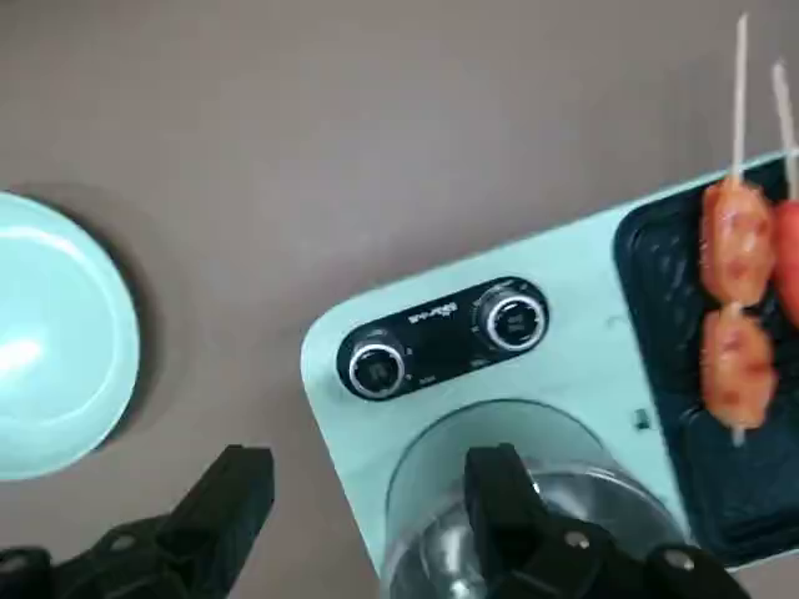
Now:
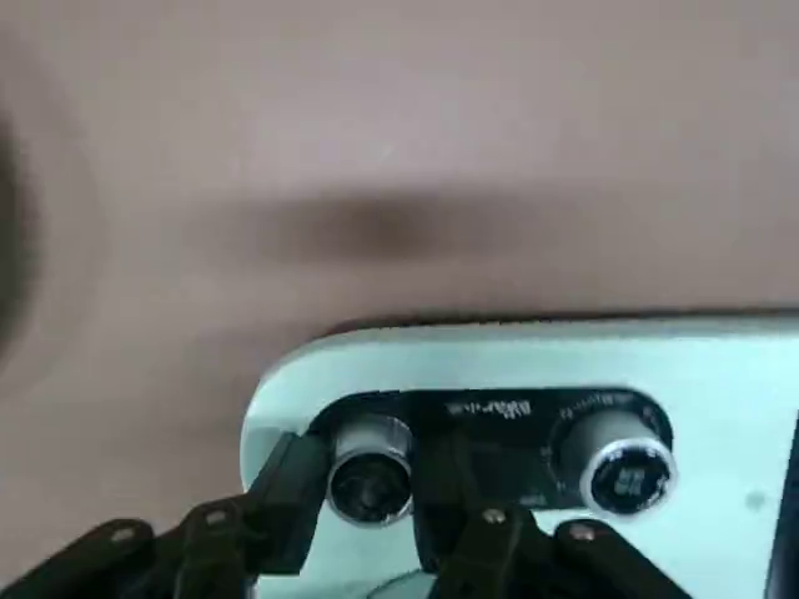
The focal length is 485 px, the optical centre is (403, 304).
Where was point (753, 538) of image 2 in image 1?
[622, 346]
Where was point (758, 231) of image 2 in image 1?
[578, 167]
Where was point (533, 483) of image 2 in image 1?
[475, 351]
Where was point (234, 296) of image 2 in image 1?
[275, 307]
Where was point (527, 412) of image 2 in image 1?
[455, 308]
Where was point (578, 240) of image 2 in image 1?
[469, 207]
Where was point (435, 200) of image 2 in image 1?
[375, 212]
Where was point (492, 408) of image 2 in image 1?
[434, 312]
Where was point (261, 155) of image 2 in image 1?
[268, 219]
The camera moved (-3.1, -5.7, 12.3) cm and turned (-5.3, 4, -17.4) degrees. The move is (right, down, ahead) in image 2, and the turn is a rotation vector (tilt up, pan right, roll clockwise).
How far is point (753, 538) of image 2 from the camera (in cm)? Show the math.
Same point in image 1: (622, 346)
Lens distortion: small
With the camera's turn undone = (622, 346) rotated by (5.3, -4, 17.4) degrees = (566, 357)
Shift in x = 566 - 753 = -187 px
Pixels from centre = 566 - 403 = 163 px
Depth = (focal length · move right - pixels from centre · move ahead) / shift = (485 · (-3.1) - 163 · 12.3) / (-187) = (-1503.5 - 2004.9) / (-187) = -3508.4 / (-187) = 18.8 cm
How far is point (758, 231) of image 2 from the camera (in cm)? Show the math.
Same point in image 1: (578, 167)
Lens distortion: small
With the camera's turn undone = (578, 167) rotated by (5.3, -4, 17.4) degrees = (584, 176)
Shift in x = 584 - 758 = -174 px
Pixels from centre = 584 - 403 = 181 px
Depth = (focal length · move right - pixels from centre · move ahead) / shift = (485 · (-3.1) - 181 · 12.3) / (-174) = (-1503.5 - 2226.3) / (-174) = -3729.8 / (-174) = 21.4 cm
